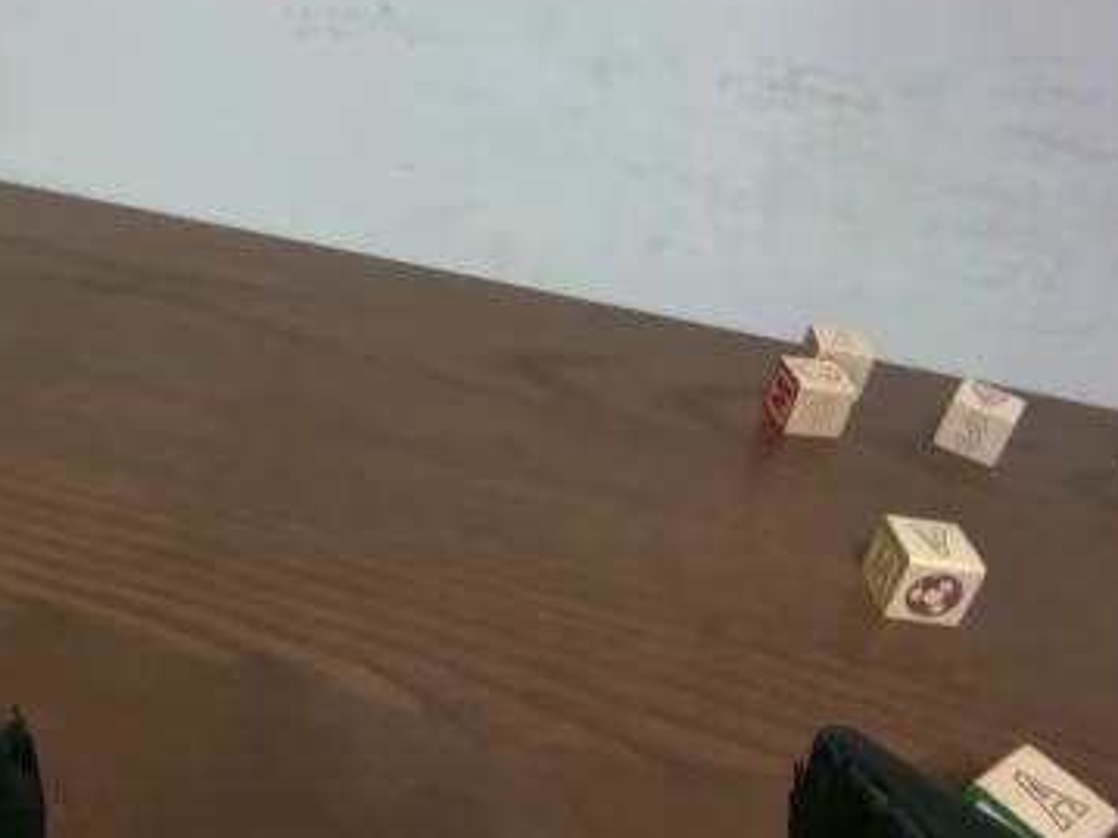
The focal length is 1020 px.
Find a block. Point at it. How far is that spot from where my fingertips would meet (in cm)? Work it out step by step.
Where the fingertips would meet: at (412, 777), depth ≈ 9.5 cm
Block: at (923, 562), depth ≈ 37.9 cm
Forward = object depth − fingertip depth = 37.9 − 9.5 = 28.4 cm
Right of the fingertips ≈ 18.9 cm
Down from the fingertips ≈ 2.0 cm
Total distance = √(forward² + right² + down²) = √(28.4² + 18.9² + 2.0²) = 34.2 cm
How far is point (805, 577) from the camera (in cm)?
41.0
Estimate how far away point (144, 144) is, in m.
0.620
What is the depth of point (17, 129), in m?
0.633
